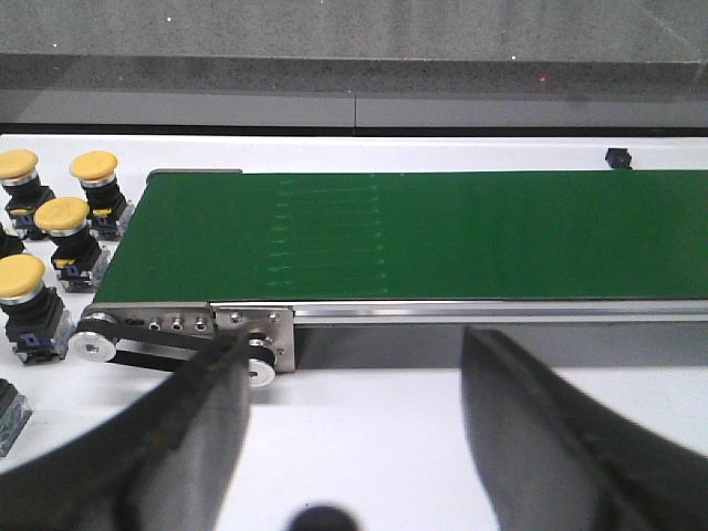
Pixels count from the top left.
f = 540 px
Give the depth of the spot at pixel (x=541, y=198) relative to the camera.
435 millimeters
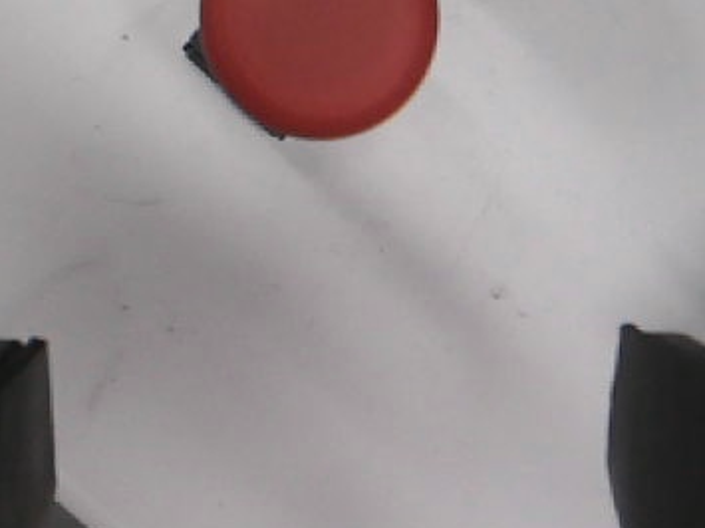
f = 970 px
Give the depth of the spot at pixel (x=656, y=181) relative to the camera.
241 millimeters
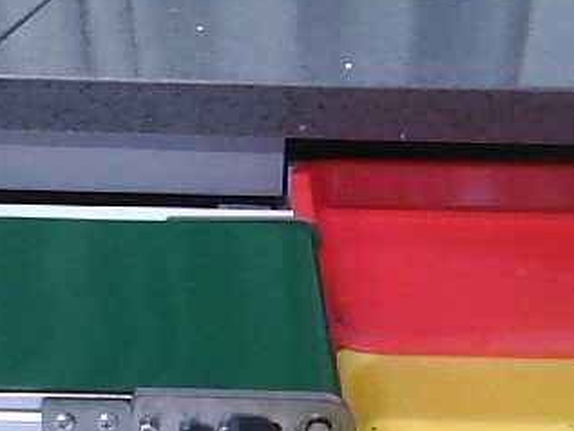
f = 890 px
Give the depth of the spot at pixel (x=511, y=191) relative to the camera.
641 millimeters
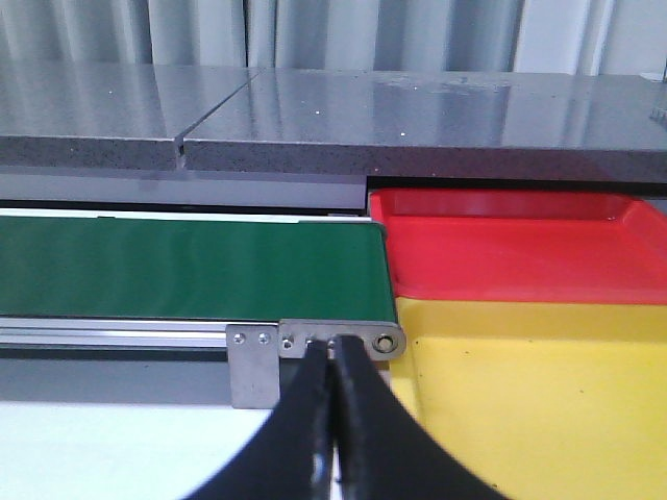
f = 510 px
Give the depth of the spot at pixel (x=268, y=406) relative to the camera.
351 millimeters
